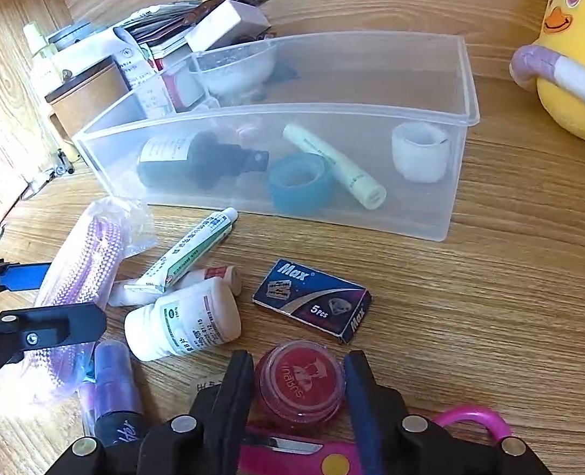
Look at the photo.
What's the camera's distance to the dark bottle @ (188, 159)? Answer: around 19.0 cm
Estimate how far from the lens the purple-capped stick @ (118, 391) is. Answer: around 12.0 cm
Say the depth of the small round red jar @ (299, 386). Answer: around 10.6 cm
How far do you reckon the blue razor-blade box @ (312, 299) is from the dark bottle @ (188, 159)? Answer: around 11.2 cm
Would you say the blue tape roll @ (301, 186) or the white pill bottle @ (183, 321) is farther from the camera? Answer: the blue tape roll
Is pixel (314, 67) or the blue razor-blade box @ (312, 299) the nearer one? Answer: the blue razor-blade box @ (312, 299)
